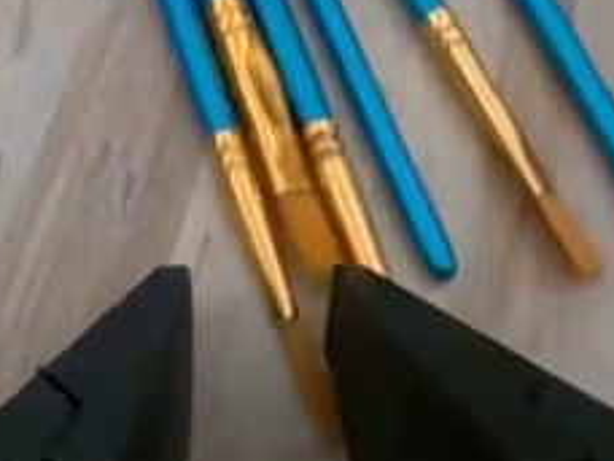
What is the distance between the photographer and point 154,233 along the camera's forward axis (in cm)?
10.3

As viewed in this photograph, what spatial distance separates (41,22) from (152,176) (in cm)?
2.7

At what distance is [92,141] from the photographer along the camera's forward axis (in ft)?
0.347

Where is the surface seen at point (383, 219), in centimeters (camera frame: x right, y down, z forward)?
(0.9, -0.2, 10.8)

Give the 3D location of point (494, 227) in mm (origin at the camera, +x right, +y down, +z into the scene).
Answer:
(22, -1, 109)

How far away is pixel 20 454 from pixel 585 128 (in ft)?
0.273

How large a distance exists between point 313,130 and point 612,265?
0.039 m

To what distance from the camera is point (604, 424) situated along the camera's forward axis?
70 mm

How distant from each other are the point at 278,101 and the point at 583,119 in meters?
0.039

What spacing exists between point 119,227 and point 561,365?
0.174ft

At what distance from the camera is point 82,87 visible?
10.8 cm

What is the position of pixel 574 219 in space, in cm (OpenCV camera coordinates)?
(3.2, -0.2, 11.1)

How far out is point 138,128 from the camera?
107 millimetres

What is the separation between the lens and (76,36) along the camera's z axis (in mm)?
110

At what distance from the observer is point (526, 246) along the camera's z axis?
0.359ft

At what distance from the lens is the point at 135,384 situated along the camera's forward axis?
7.2cm

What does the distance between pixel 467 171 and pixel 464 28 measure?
2.0 centimetres

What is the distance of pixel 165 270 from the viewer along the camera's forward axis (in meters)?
0.101
